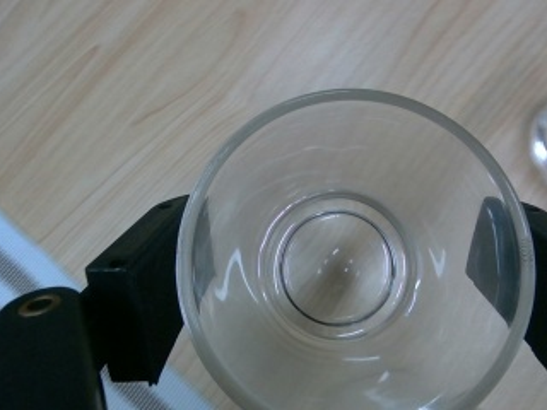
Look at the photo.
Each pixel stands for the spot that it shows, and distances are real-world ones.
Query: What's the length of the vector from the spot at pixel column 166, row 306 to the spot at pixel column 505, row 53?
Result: approximately 23.2 centimeters
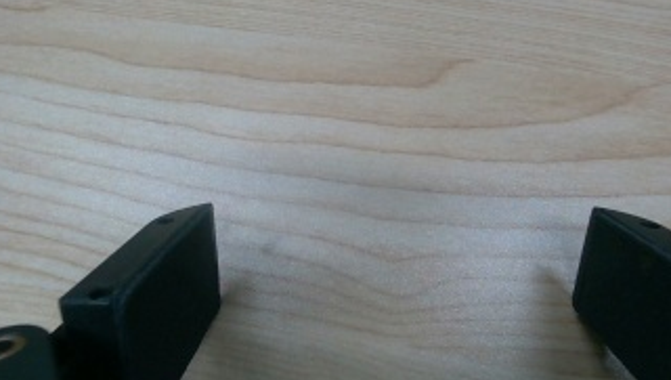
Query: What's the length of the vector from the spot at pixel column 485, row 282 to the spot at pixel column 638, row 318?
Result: approximately 3.5 centimeters
